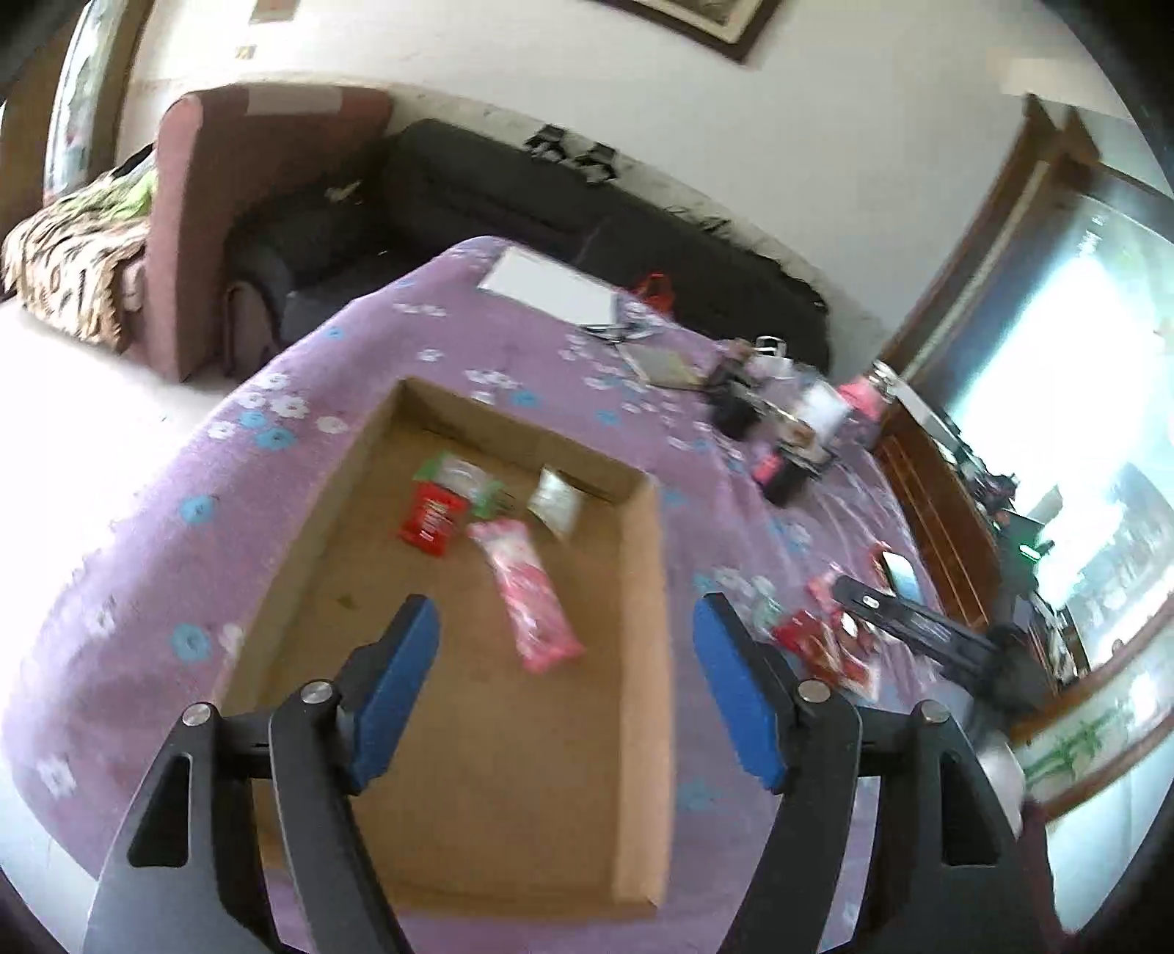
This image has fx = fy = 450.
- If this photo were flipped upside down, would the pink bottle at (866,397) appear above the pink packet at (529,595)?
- no
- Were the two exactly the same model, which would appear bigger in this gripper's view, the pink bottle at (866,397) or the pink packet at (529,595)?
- the pink packet
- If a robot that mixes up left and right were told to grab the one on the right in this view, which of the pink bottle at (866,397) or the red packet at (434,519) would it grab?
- the red packet
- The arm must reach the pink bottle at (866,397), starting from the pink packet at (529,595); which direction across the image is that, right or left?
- right
